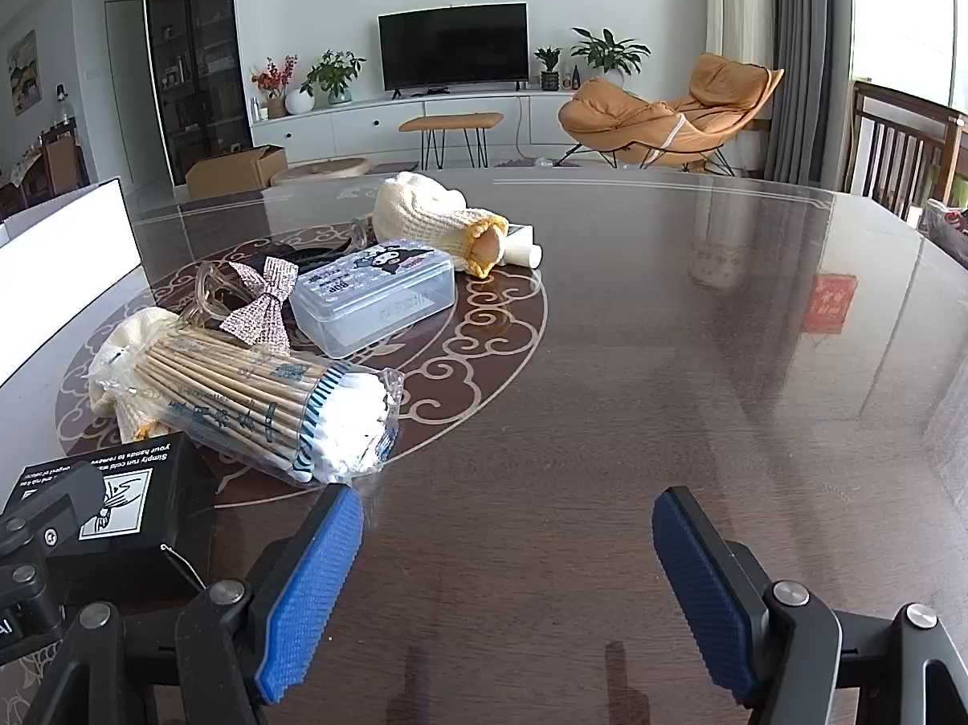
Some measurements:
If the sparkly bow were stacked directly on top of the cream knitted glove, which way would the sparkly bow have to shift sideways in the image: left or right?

right

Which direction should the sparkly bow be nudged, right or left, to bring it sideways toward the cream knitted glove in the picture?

right

